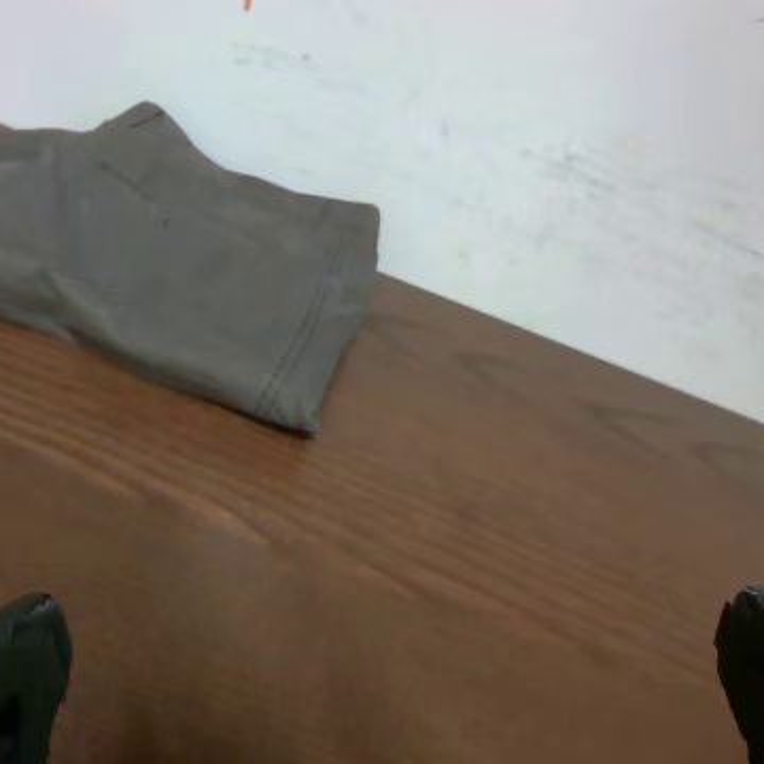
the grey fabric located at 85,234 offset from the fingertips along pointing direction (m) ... 0.341
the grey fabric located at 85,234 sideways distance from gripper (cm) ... left 18.7
